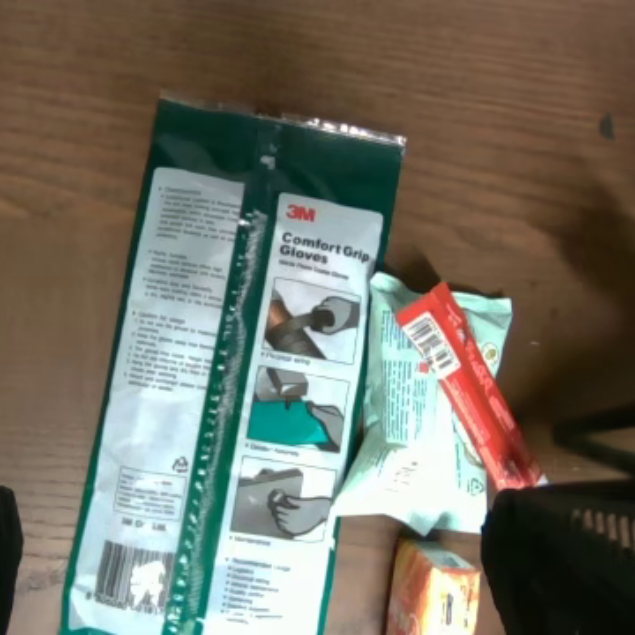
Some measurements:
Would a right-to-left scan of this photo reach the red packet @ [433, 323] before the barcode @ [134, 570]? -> yes
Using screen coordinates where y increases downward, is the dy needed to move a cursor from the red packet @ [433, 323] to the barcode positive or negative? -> positive
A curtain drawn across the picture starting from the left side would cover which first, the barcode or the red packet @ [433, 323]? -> the barcode
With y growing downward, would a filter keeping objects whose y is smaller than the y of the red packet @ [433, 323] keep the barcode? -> no
